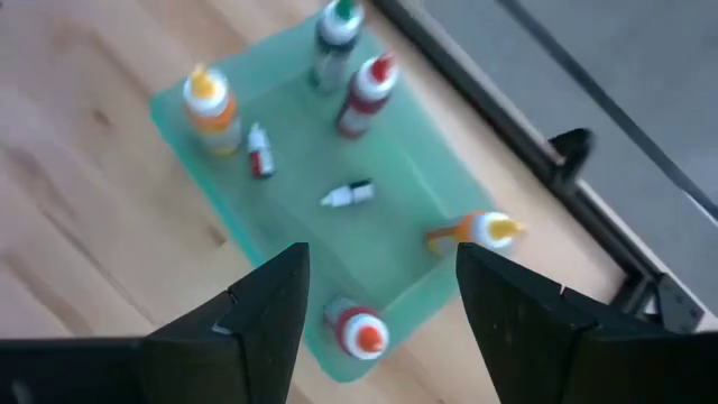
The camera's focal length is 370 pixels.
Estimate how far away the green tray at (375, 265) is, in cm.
32.9
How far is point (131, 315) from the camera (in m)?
0.29
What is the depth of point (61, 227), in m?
0.29
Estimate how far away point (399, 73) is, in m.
0.39
